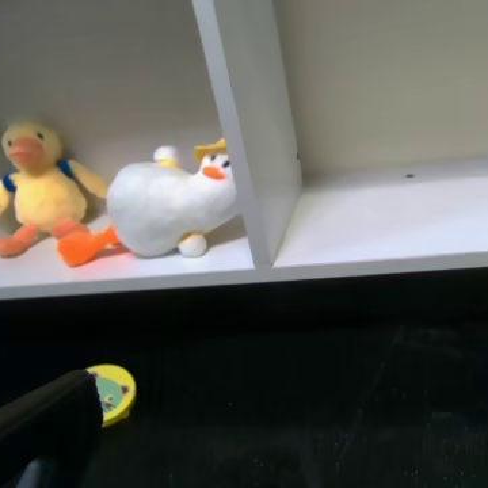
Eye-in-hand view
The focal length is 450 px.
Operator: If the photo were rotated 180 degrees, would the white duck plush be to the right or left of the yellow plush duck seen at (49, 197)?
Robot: Left.
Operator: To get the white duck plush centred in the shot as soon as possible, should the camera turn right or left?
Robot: Left.
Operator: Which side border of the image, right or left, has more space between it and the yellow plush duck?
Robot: Right.
